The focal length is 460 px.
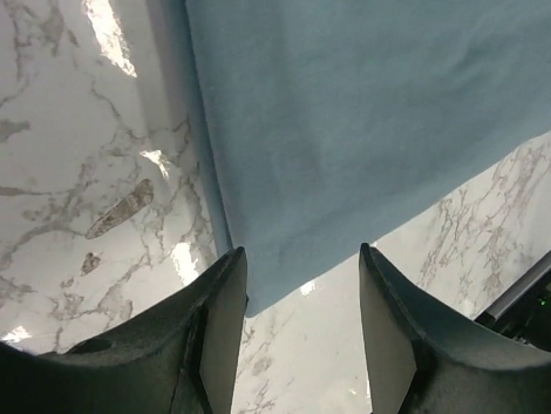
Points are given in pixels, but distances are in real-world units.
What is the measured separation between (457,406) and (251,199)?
117 millimetres

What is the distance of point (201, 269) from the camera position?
18.9 centimetres

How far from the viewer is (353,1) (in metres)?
0.153

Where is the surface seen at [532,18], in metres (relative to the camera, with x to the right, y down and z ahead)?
(0.126, -0.093, 0.215)

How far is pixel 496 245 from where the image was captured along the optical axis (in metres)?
0.388

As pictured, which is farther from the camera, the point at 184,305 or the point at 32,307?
the point at 32,307

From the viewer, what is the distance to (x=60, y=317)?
16.0 centimetres

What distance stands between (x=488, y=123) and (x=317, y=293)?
5.02 inches

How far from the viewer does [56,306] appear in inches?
6.18

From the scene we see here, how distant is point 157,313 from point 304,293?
0.156 m

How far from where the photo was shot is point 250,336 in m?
0.231

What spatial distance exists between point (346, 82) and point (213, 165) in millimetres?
58

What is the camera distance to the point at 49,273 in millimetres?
150

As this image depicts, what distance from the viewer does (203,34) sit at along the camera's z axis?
0.130 metres

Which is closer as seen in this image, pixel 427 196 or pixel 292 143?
pixel 292 143

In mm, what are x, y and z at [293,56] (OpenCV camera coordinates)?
(6, -49, 149)

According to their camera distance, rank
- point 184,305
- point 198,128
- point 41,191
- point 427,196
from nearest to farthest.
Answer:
1. point 184,305
2. point 41,191
3. point 198,128
4. point 427,196

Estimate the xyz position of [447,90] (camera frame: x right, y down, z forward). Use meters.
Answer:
(0.077, -0.052, 0.200)

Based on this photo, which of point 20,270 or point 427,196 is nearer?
point 20,270

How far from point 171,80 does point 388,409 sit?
10.9cm

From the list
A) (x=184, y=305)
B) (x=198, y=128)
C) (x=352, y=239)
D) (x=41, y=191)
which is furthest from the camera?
(x=352, y=239)

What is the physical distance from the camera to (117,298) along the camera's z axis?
17.1 centimetres

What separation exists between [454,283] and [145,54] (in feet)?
1.039
